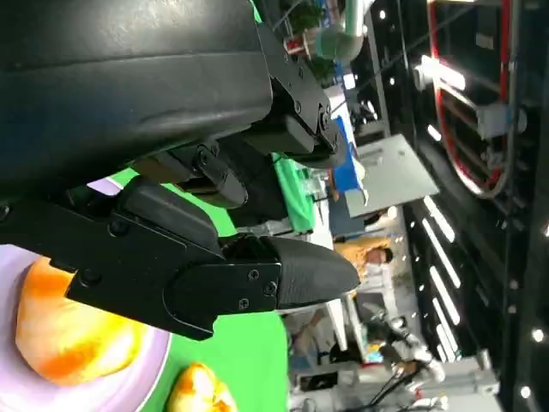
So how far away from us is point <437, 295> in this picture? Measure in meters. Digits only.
5.99
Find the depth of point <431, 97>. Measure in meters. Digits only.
5.89
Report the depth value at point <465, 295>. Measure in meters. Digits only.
5.90
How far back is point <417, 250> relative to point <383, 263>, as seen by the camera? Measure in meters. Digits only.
2.67
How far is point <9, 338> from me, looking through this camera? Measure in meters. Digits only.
0.20
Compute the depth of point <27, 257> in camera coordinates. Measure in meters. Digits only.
0.23
